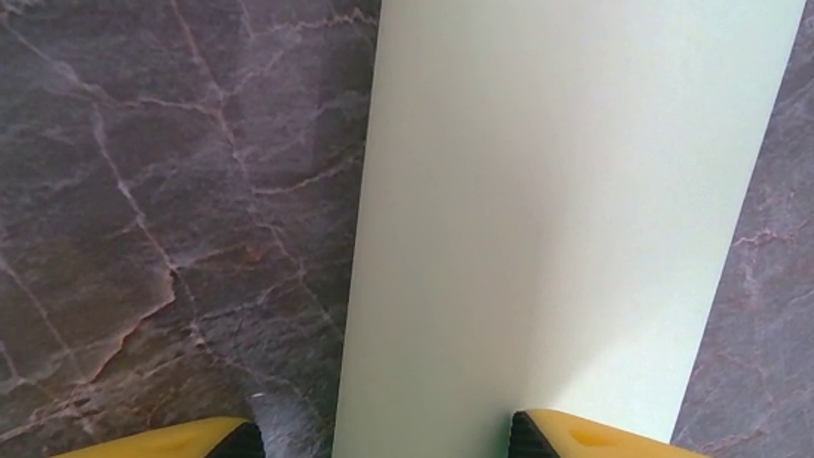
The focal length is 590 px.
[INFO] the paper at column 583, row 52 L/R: Right
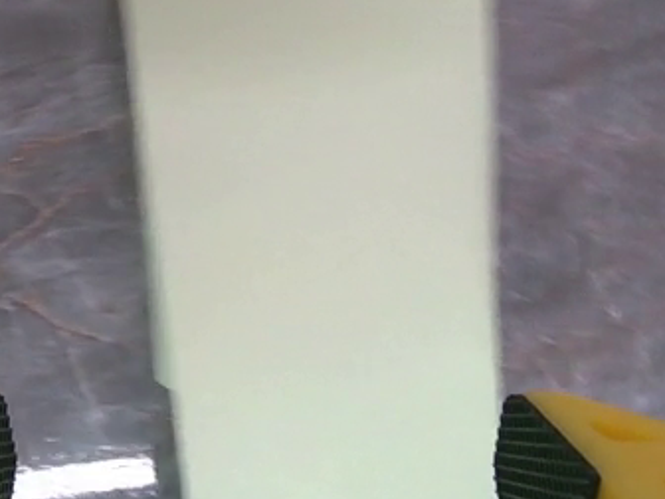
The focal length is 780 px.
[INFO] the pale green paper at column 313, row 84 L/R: Right
